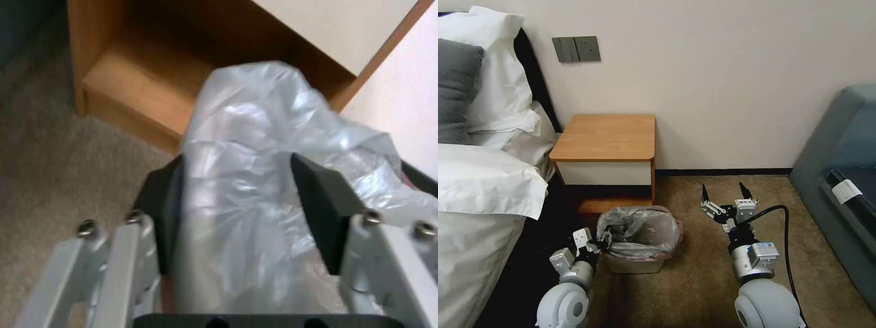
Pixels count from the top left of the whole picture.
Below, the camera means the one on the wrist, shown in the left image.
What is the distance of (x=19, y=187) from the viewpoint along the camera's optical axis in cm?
32.6

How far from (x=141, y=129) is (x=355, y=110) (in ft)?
2.050

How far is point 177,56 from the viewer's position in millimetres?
493

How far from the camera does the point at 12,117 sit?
36.2 cm

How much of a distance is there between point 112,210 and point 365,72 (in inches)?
15.52

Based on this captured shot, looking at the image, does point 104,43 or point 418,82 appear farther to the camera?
point 418,82

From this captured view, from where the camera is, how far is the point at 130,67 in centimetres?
42.4

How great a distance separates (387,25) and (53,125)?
1.634 feet

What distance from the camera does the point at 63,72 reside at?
0.432m

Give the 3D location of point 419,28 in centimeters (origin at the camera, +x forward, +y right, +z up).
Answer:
(52.8, 47.8, 24.3)

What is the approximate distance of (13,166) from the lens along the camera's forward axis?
1.098 ft

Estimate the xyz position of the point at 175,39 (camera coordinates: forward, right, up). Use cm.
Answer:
(51.6, -10.3, 21.7)

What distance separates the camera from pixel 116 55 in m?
0.421

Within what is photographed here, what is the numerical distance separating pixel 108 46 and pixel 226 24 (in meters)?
0.279

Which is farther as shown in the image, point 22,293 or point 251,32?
point 251,32

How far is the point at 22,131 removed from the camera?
360 millimetres

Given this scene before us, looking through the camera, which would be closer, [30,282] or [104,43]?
[30,282]
